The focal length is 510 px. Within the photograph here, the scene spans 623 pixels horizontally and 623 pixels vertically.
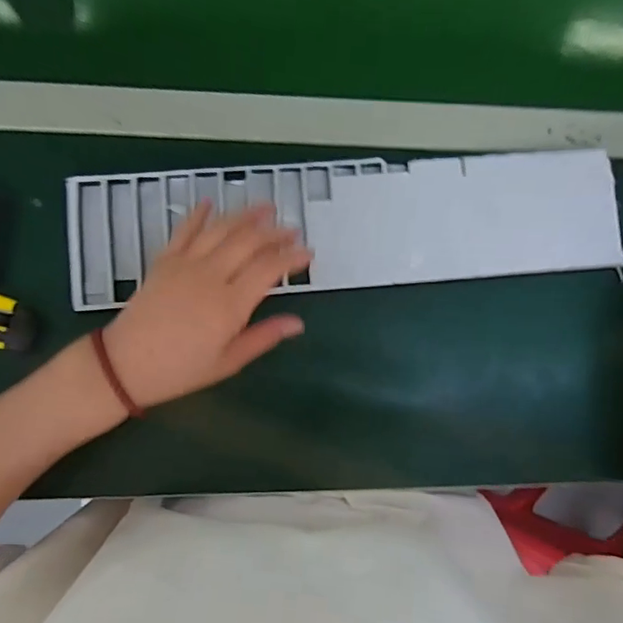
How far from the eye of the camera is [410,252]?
44.0cm

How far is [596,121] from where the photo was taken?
48.2cm

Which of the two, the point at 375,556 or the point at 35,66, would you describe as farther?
the point at 35,66

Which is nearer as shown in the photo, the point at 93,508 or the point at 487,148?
the point at 93,508

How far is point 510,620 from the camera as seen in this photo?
0.283 m

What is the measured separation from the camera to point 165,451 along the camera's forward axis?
401mm

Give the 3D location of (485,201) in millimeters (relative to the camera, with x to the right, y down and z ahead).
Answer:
(153, -94, 451)

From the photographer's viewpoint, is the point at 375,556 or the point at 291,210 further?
the point at 291,210

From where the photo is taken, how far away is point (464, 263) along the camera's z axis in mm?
443

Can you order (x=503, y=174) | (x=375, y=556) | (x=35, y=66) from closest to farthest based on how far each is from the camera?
(x=375, y=556) < (x=503, y=174) < (x=35, y=66)

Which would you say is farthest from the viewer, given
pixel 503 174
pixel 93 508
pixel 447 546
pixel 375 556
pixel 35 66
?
pixel 35 66

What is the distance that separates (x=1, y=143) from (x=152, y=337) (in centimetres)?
23.4

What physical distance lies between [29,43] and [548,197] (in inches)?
28.37

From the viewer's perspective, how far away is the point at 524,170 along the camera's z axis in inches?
17.91

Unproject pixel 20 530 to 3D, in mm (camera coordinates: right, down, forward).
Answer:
(-253, 193, 432)

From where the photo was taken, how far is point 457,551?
35.3 centimetres

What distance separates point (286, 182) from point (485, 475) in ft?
1.014

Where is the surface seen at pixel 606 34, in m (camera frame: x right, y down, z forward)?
(0.631, -0.584, 1.124)

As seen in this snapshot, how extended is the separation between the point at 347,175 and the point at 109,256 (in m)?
0.210

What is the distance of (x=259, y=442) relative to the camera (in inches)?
17.67

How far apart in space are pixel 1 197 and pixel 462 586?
46.1cm

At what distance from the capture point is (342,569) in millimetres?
300

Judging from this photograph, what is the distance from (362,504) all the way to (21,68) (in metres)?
0.756
